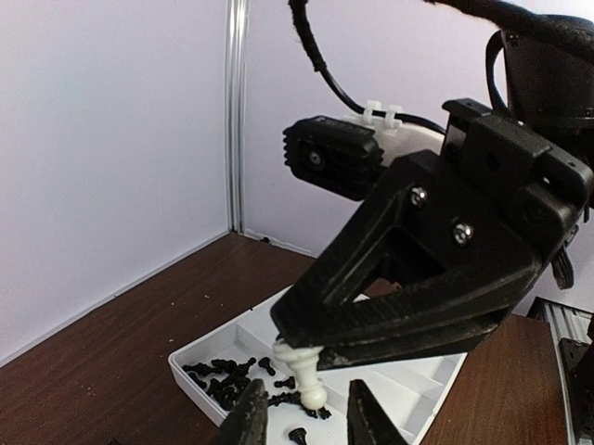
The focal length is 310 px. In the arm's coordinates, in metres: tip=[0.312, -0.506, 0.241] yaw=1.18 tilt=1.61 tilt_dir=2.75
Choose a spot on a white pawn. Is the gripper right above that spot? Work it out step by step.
White pawn: at (302, 359)
Spot straight below the gripper: (308, 393)
Error right in the picture ≈ -0.003 m
Error up in the picture ≈ -0.003 m
Picture right, in the arm's axes = (cos(yaw), sin(yaw)) = (cos(1.18), sin(1.18)) = (0.381, 0.925)
Picture up, in the arm's axes = (-sin(yaw), cos(yaw)) = (-0.925, 0.381)
Move = error right · picture right + error up · picture up = -0.003 · (0.381, 0.925) + (-0.003) · (-0.925, 0.381) = (0.002, -0.004) m
Goal = tip + move = (0.312, -0.506) + (0.002, -0.004) = (0.314, -0.510) m
Length of the move = √(0.002² + (-0.004)²) = 0.004 m
Lined up (within 0.02 m)? 0.004 < 0.02, so yes
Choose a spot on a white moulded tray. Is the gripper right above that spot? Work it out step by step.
White moulded tray: at (411, 388)
Spot straight below the gripper: (308, 393)
Error right in the picture ≈ 0.133 m
Error up in the picture ≈ 0.171 m
Picture right, in the arm's axes = (cos(yaw), sin(yaw)) = (cos(1.18), sin(1.18)) = (0.381, 0.925)
Picture up, in the arm's axes = (-sin(yaw), cos(yaw)) = (-0.925, 0.381)
Move = error right · picture right + error up · picture up = 0.133 · (0.381, 0.925) + 0.171 · (-0.925, 0.381) = (-0.108, 0.188) m
Goal = tip + move = (0.312, -0.506) + (-0.108, 0.188) = (0.204, -0.318) m
Length of the move = √((-0.108)² + 0.188²) = 0.217 m
Lined up (within 0.02 m)? 0.217 ≥ 0.02, so no
